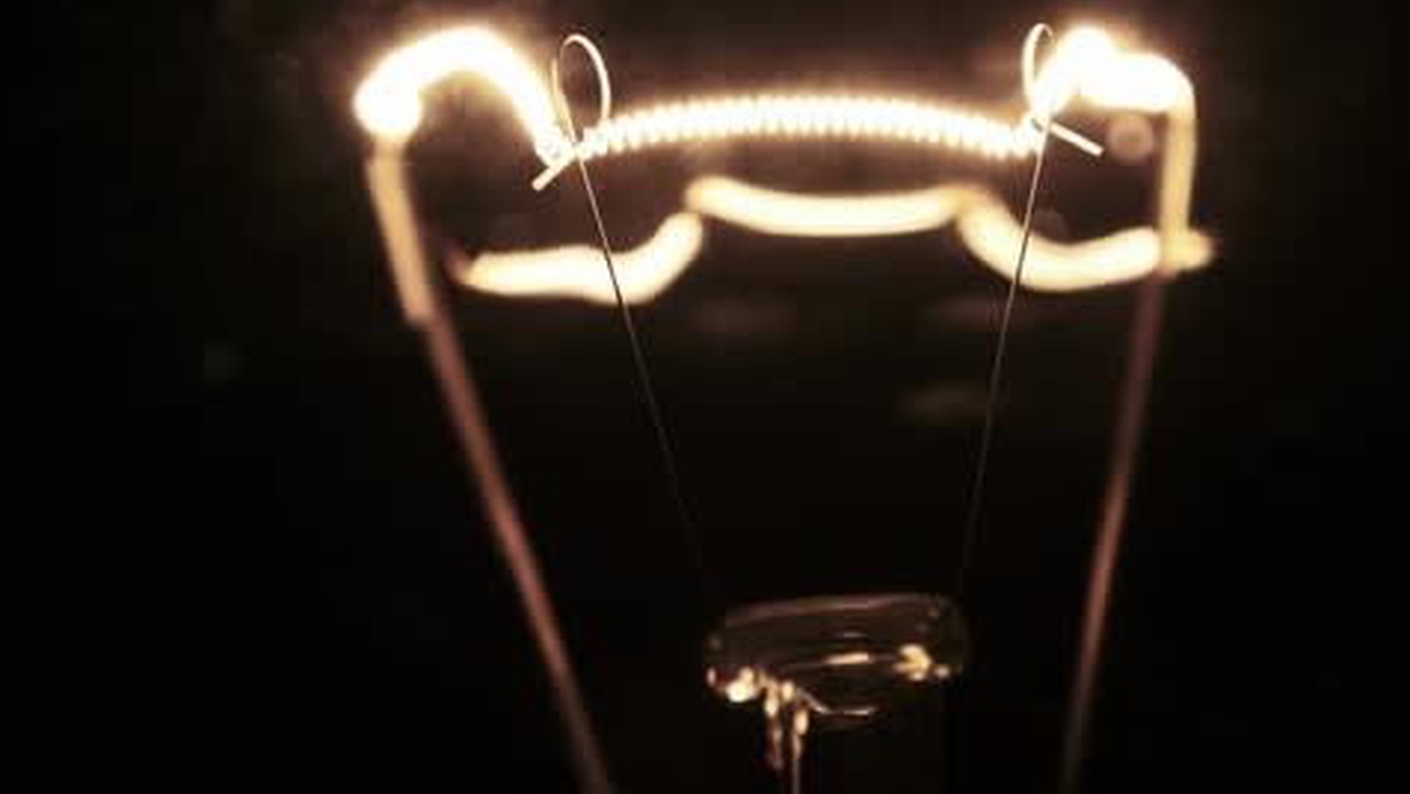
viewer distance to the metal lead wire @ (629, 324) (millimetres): 49
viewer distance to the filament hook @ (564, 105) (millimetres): 46
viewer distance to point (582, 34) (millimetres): 49
